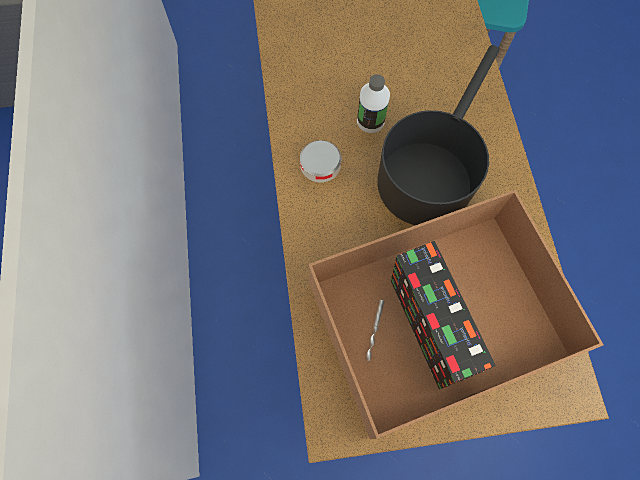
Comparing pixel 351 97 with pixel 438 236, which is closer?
pixel 438 236

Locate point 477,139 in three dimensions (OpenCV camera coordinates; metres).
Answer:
(0.302, -0.193, 1.022)

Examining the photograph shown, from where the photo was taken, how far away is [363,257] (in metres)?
0.981

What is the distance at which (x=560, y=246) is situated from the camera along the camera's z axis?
1.726m

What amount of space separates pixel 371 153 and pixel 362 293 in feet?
1.010

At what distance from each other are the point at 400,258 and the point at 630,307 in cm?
115.7

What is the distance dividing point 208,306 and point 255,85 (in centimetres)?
83.5

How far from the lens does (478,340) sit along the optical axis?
0.820 metres

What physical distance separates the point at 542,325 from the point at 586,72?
137.7 cm

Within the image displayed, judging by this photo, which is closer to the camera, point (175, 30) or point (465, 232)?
point (465, 232)

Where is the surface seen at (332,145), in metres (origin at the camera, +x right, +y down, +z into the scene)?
(0.026, -0.194, 1.094)

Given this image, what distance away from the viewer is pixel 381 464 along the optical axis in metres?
1.492

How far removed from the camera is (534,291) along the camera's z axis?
1.015 metres

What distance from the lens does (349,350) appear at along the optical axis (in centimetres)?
97.6

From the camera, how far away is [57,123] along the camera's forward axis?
831 mm

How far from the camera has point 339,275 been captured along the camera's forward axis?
102.8cm

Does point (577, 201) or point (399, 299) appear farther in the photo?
point (577, 201)
